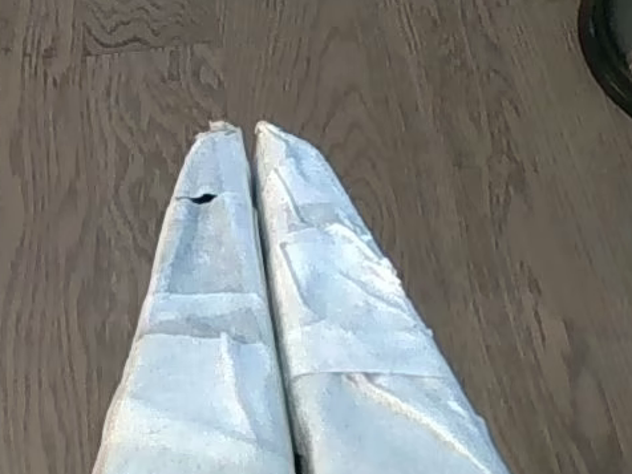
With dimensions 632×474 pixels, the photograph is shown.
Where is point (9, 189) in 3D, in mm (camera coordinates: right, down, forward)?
(-273, -42, 735)

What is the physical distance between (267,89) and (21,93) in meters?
0.23

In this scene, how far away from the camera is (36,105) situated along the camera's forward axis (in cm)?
76.9

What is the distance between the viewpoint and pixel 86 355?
0.69 m

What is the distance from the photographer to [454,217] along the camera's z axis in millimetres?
772

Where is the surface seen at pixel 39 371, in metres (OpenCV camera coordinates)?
(-0.226, 0.109, 0.679)

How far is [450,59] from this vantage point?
2.734 ft

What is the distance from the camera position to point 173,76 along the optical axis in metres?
0.80

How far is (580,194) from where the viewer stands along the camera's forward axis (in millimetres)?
794

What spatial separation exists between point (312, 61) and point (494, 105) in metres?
0.17

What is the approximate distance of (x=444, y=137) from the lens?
2.626ft

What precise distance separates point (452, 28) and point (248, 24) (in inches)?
7.59

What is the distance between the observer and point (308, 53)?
0.82 meters

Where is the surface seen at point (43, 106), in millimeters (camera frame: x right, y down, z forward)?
(-254, -120, 769)

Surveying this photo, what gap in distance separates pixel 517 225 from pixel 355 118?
16.7cm

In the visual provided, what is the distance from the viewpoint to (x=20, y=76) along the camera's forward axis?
779 millimetres

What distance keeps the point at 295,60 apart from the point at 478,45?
17.3 centimetres
